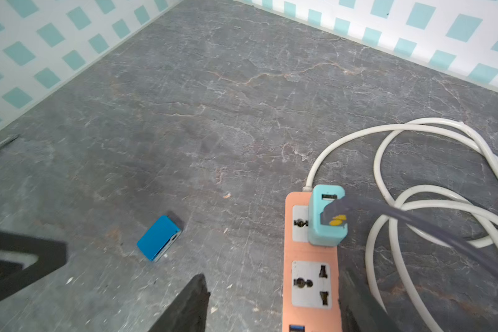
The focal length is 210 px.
Question: In this wrist-cam shot, is the teal adapter on the left or the right side of the fingers?
Answer: Looks like right.

Question: L/R offset to the orange power strip from the tips, in inches?
Answer: 1.4 inches right or so.

Question: how much further does the gripper need to advance to be level with the teal adapter
In inches, please.
Answer: 2.3 inches in the pointing direction.

Question: Would moving the gripper 1.1 inches in its pointing direction leave it still before the orange power strip? (Y/N)
Answer: Y

